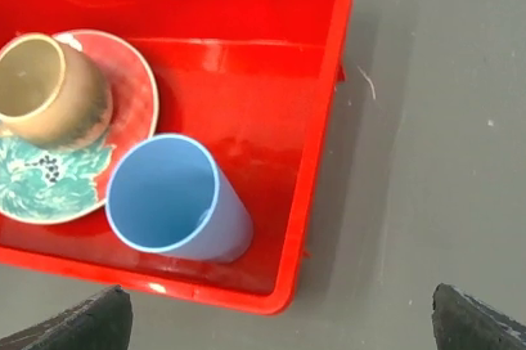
In a coordinate system for this image where y increases upward, would the tan glazed mug at pixel (x=64, y=81) get a higher y value than the smooth blue cup at pixel (x=172, y=203)?
Options: no | yes
yes
To approach the tan glazed mug at pixel (x=64, y=81) from its side facing away from the gripper, should you come in from the left or right, in the camera's view?
Options: right | left
left
Scanning sideways across the image, starting from which edge, right or left, would the smooth blue cup at pixel (x=172, y=203) turn up later?
Options: left | right
right
Suppose the tan glazed mug at pixel (x=64, y=81) stays put and the smooth blue cup at pixel (x=172, y=203) is blown toward it. Would the smooth blue cup at pixel (x=172, y=203) drift to the right in the photo?
Options: yes | no
no
